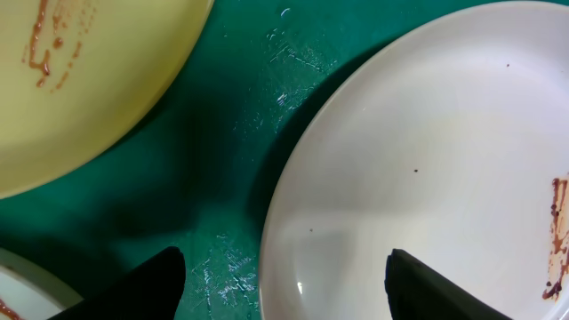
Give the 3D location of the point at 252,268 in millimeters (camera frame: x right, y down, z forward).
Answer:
(-13, 44, 118)

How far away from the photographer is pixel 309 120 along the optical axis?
0.112m

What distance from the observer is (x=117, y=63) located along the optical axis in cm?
9.1

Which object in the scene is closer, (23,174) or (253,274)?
(23,174)

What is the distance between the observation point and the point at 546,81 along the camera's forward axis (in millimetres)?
121

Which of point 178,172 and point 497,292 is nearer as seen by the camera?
point 178,172

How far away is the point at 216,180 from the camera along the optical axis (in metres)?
0.109

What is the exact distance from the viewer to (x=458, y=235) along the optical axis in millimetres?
129

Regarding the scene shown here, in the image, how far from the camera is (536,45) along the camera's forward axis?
0.113m

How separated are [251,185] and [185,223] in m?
0.029

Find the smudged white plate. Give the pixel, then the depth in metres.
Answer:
(427, 160), 0.120 metres

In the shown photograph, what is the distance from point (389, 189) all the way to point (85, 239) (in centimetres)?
11.9

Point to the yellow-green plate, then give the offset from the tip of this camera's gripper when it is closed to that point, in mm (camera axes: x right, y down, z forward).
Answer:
(80, 89), offset (-65, -57, -4)

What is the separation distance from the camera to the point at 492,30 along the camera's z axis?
0.106 meters

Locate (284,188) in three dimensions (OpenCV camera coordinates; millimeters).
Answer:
(-1, 10, 107)

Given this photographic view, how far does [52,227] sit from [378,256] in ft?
0.416

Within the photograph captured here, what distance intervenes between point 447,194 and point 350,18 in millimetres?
84

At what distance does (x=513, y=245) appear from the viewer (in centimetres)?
13.5

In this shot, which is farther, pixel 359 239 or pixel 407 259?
pixel 359 239
